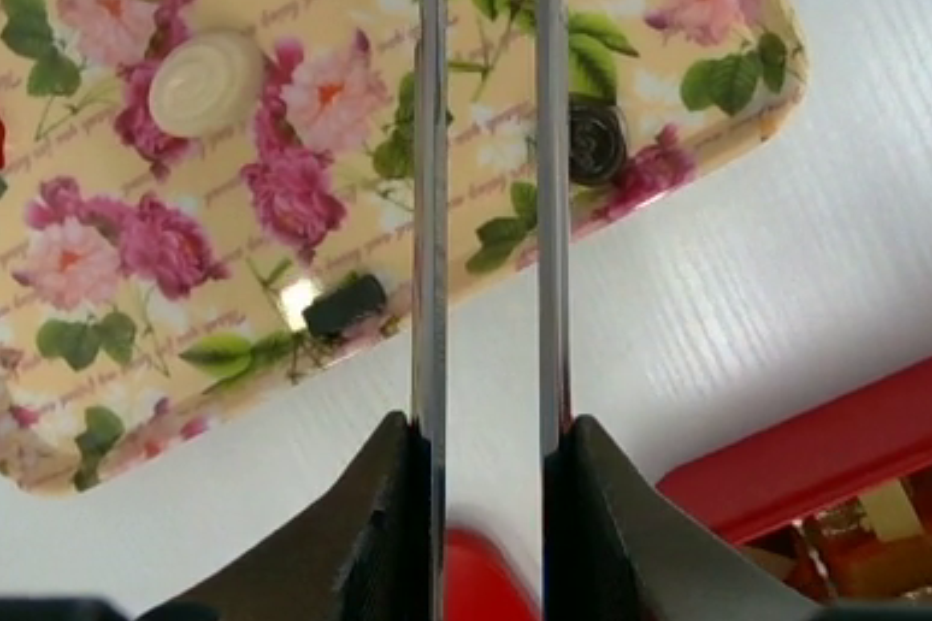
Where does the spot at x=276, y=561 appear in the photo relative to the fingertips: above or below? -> In the photo, the spot at x=276, y=561 is below the fingertips.
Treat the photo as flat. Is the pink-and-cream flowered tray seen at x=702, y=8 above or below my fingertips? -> In the photo, the pink-and-cream flowered tray seen at x=702, y=8 is above the fingertips.
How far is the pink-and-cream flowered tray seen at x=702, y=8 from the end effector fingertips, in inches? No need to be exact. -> About 7 inches from the pink-and-cream flowered tray seen at x=702, y=8.
